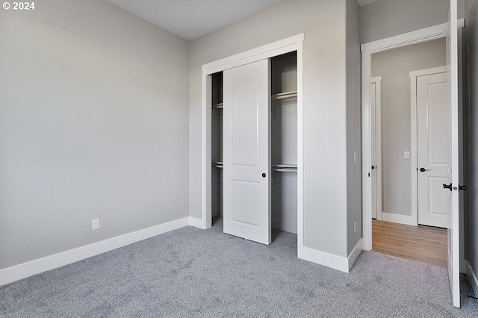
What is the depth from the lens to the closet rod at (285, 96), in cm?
307.4
